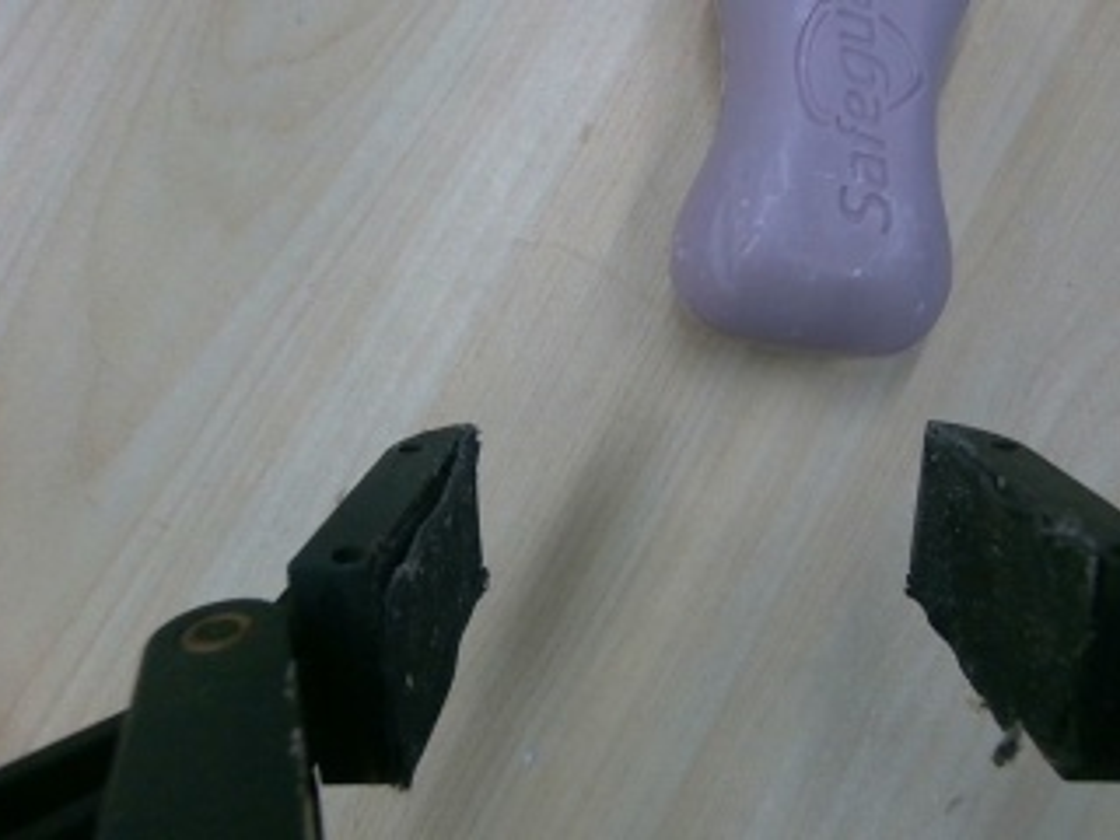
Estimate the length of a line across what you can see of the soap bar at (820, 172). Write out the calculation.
Actual span ≈ 4.1 cm
Opposite edges: (702, 165), (940, 180)
Span in pixels = √((940 − 702)² + (180 − 165)²) = 238 px
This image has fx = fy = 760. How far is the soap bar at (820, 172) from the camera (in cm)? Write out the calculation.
Distance from the camera = focal length × actual span ÷ span in pixels = 760 × 4.1 ÷ 238 = 13.1 cm
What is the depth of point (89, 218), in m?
0.152
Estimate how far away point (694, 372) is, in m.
0.155
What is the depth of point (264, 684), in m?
0.060
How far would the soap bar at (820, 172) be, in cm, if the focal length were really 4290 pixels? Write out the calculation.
Distance from the camera = focal length × actual span ÷ span in pixels = 4290 × 4.1 ÷ 238 = 73.9 cm
